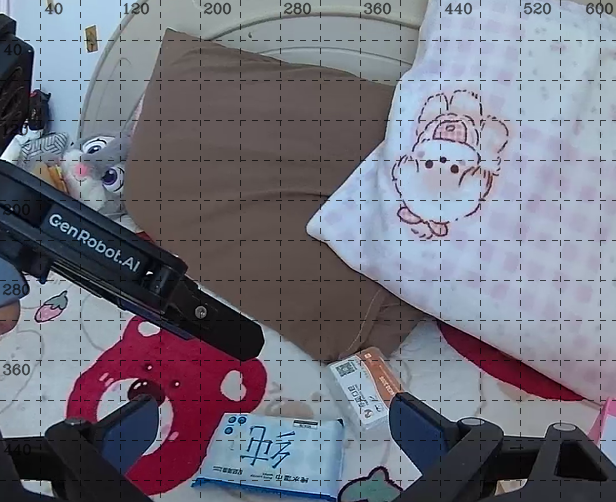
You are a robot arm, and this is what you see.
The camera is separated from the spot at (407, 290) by 39.3 centimeters.
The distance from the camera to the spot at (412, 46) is 52.8 centimeters.
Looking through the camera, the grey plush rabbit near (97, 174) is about 78.6 centimeters away.
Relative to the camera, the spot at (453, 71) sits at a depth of 37.9 centimeters.
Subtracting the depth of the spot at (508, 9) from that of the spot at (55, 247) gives -22.9 centimeters.
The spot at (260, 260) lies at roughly 50.3 centimeters from the camera.
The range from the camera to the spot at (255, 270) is 50.5 centimeters.
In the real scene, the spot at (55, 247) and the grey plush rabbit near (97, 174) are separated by 77.0 centimeters, point to point.
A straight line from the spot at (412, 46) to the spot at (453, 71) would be 18.3 centimeters long.
